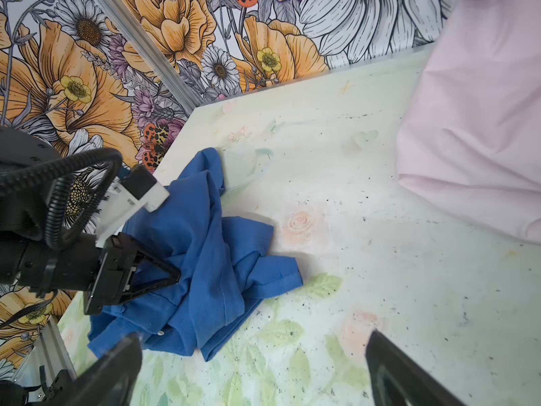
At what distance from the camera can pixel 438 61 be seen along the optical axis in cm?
24.5

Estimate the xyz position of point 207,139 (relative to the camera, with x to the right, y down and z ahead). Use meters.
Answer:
(-0.176, -0.161, 0.616)

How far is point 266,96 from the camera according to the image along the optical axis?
57.4 cm

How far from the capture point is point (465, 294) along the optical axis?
21.7cm

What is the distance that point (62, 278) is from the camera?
19.7cm

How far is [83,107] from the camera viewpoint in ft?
1.88

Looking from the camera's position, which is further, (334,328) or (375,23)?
(375,23)

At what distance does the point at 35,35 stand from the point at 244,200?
0.60m

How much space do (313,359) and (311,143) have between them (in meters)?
0.31

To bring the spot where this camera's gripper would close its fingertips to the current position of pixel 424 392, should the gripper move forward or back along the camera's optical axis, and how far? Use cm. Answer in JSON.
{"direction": "back", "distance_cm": 2.8}

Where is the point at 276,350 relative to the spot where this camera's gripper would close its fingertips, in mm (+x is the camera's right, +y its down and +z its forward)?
(15, 109, 172)

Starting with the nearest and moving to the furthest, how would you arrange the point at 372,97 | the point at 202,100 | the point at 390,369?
the point at 390,369 < the point at 372,97 < the point at 202,100

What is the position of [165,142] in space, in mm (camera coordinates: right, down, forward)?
(-363, -193, 763)

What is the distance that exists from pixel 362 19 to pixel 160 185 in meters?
0.44

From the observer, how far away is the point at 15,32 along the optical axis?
461mm

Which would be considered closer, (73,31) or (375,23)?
(375,23)

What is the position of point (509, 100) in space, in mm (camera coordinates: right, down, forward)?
(184, -74, 196)

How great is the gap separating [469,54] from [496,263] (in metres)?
0.18

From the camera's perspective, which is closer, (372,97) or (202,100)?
(372,97)

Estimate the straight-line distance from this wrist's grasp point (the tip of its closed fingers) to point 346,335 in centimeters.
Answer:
19.0

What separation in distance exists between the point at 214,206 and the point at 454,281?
279mm

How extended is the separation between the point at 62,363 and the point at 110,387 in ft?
1.93

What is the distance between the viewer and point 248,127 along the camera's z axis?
1.794ft

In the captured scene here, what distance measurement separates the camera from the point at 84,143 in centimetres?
57.9

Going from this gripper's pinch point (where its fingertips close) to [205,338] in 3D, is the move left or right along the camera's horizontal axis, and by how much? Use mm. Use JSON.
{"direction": "left", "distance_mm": 72}

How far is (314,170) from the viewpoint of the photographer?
1.243ft

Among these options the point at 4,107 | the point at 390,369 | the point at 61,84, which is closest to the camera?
the point at 390,369
